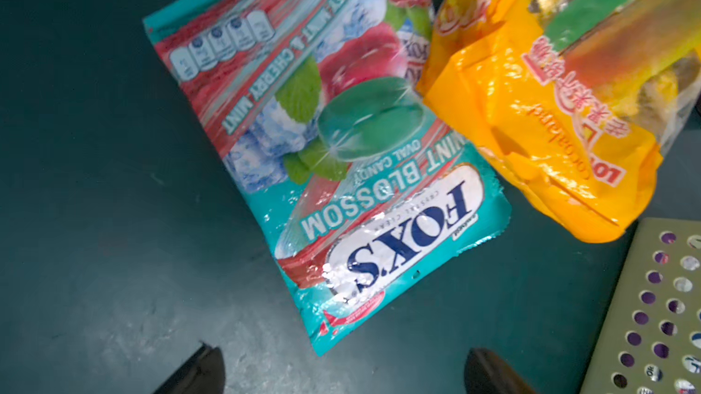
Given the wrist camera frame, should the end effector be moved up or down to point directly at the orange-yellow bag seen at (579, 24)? up
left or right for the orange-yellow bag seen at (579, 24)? right
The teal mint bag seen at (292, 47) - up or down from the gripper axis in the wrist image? up
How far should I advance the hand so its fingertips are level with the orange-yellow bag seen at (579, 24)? around 0.104 meters
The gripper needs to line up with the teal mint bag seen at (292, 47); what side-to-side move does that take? 0.021 meters left
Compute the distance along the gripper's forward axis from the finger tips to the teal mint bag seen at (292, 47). around 0.075 meters
